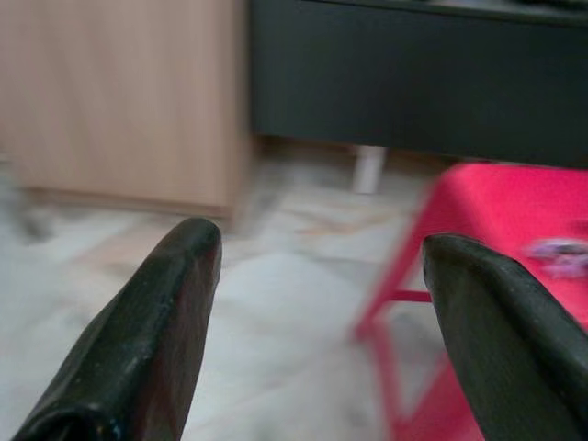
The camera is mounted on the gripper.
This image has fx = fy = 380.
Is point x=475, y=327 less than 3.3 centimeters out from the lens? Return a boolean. False
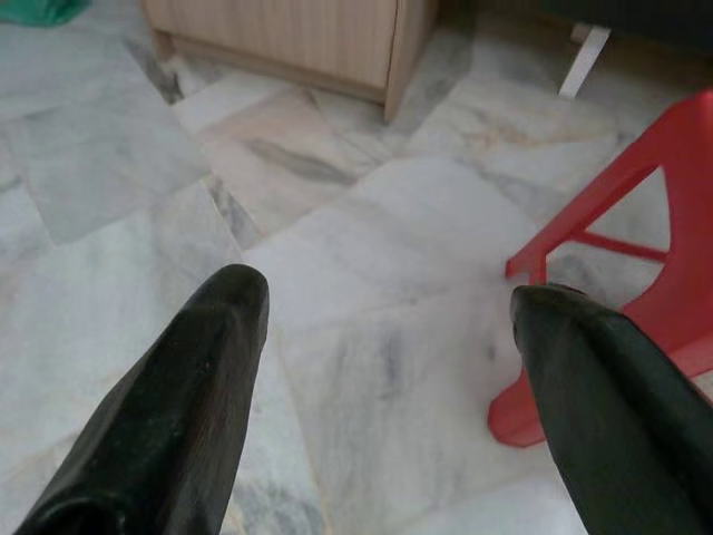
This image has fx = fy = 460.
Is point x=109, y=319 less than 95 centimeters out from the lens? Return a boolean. True
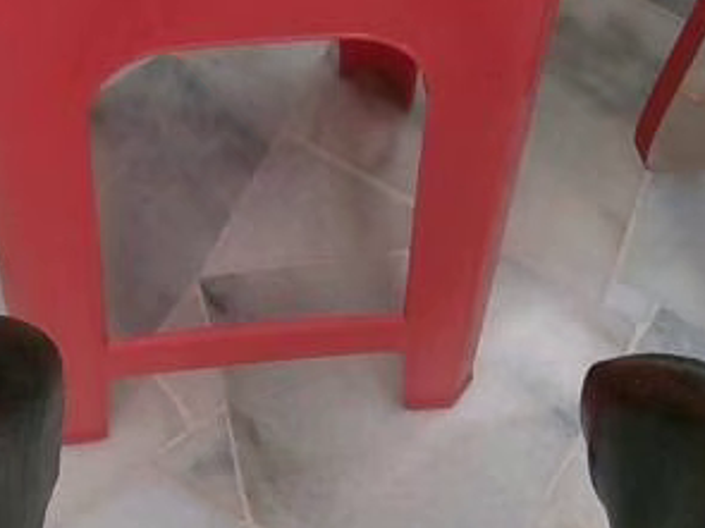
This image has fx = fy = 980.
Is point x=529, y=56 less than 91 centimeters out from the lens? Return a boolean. True
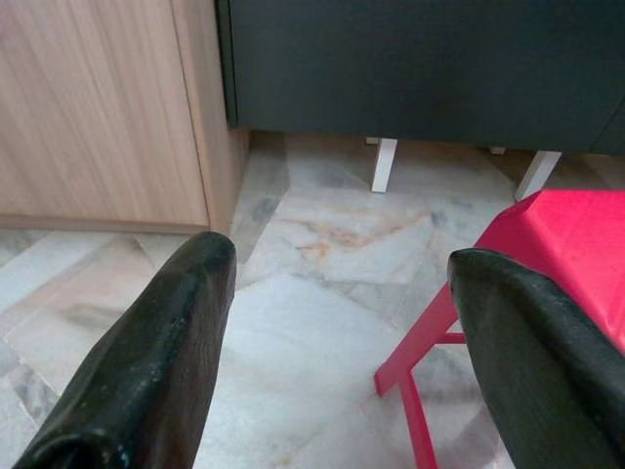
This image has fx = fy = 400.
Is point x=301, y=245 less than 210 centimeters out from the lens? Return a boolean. True
